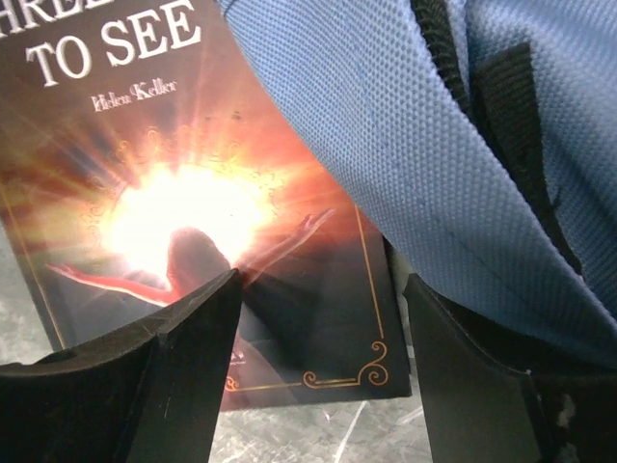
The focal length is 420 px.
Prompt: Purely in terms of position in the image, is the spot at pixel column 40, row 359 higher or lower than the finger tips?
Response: Lower.

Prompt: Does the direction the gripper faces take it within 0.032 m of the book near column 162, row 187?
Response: Nope.

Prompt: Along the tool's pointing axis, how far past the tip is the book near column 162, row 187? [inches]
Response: 1.0

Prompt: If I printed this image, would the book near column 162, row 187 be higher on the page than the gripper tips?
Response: Yep.

